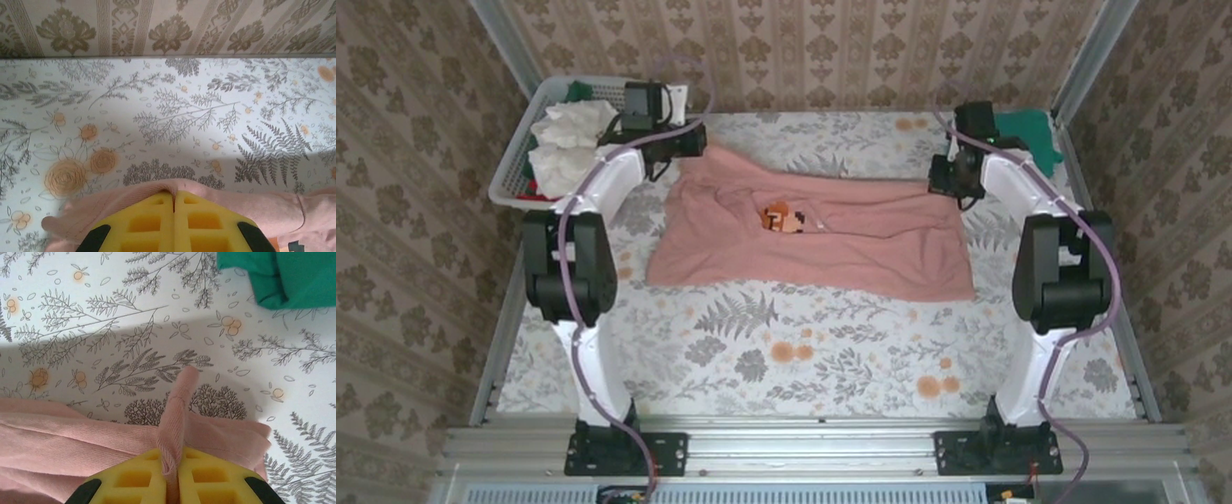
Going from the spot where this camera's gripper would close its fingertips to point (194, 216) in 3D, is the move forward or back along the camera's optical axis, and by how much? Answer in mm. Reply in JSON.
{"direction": "back", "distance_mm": 23}

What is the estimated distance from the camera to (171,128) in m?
0.27

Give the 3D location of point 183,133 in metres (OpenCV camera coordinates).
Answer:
(0.018, 0.009, 0.276)

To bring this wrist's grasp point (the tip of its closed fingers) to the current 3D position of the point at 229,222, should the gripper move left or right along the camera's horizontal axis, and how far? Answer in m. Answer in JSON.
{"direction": "right", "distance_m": 0.017}

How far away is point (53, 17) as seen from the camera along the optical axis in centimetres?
23.7

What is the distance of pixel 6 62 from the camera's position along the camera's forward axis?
0.25m

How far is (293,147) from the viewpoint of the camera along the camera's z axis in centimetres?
31.7

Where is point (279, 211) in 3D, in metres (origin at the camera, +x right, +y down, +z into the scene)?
(0.108, 0.084, 0.200)

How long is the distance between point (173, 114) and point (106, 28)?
0.476ft

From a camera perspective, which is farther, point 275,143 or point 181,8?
point 275,143

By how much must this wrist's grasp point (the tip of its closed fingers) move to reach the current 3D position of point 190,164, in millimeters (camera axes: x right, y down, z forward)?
(25, 14, 168)

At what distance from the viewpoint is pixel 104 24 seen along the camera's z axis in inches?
10.30

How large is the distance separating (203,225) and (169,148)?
191mm

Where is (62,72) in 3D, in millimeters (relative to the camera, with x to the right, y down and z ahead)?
(-138, -69, 262)

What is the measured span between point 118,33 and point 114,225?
10.84 inches

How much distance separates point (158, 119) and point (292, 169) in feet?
0.70

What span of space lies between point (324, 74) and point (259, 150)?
261 millimetres

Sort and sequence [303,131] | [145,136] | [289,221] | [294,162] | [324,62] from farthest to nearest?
1. [324,62]
2. [303,131]
3. [294,162]
4. [145,136]
5. [289,221]

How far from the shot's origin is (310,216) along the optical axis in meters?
0.21

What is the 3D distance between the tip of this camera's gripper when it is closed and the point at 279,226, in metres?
0.16

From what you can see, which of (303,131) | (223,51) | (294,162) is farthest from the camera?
(223,51)

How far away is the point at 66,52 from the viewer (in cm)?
28.8

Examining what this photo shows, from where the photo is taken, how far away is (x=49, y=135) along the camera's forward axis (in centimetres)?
23.0

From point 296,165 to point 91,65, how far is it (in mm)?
332

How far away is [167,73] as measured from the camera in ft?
1.01

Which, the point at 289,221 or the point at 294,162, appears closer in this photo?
the point at 289,221

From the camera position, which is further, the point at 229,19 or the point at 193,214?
the point at 229,19
